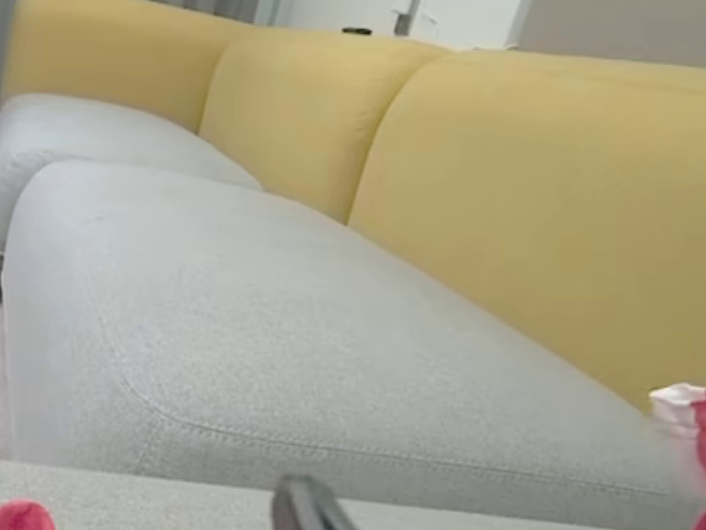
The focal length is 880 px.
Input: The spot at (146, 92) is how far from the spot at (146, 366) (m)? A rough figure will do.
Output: roughly 2.2 m
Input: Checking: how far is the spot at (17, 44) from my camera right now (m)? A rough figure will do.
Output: roughly 2.7 m
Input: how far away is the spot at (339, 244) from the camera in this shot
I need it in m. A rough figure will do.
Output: roughly 1.2 m
